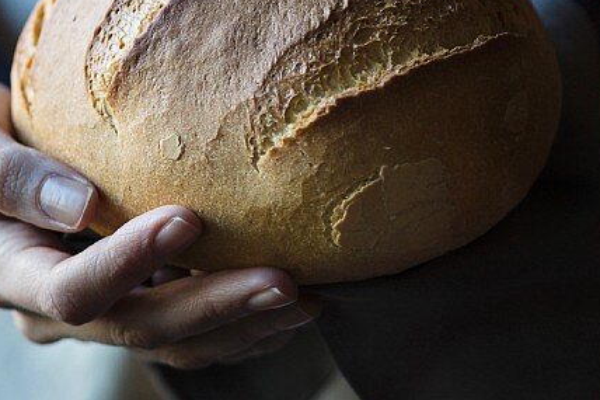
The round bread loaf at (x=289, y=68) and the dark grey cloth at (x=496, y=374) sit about 15.5 cm from each other.
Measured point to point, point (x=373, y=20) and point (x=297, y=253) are 8.5 cm apart.
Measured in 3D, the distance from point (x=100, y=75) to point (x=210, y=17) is 4.6 cm.
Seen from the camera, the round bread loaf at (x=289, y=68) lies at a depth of 62.4 cm.
